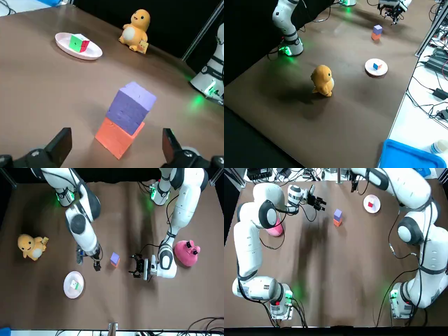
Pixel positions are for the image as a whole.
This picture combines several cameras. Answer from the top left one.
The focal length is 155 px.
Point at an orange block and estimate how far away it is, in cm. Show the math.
Position in the image: (115, 135)
Edge pixels: (103, 121), (132, 141)
Size in pixels = √((132 − 103)² + (141 − 121)²) = 35 px
Real size ≈ 6.3 cm
Depth = focal length × real size / size in pixels = 155 × 6.3 / 35 = 27.9 cm
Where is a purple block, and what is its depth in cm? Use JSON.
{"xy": [131, 103], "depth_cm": 24.8}
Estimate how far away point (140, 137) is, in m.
0.360
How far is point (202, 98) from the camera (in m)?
0.820
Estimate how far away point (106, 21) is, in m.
1.340
